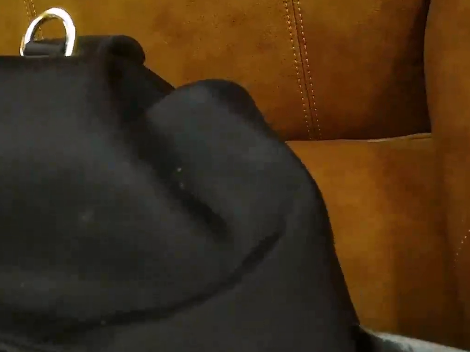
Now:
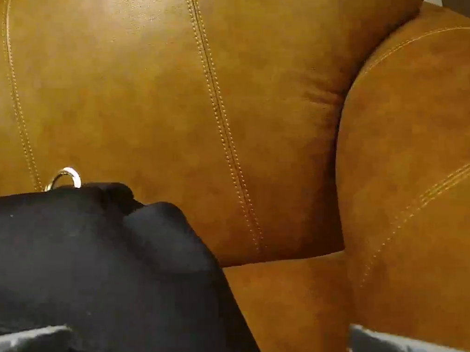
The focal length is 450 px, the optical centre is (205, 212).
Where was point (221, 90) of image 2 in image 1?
out of view
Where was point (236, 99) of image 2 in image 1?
out of view
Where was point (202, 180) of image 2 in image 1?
[249, 28]
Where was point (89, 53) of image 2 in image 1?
out of view
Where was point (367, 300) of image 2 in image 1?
out of view
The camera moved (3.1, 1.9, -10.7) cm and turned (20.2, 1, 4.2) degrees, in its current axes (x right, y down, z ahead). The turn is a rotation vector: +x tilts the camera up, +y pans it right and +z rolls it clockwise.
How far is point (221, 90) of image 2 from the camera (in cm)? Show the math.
Match in image 1: out of view, so can't triangulate
Estimated depth: about 53.3 cm
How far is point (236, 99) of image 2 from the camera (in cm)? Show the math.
Match in image 1: out of view, so can't triangulate
Estimated depth: about 53.2 cm
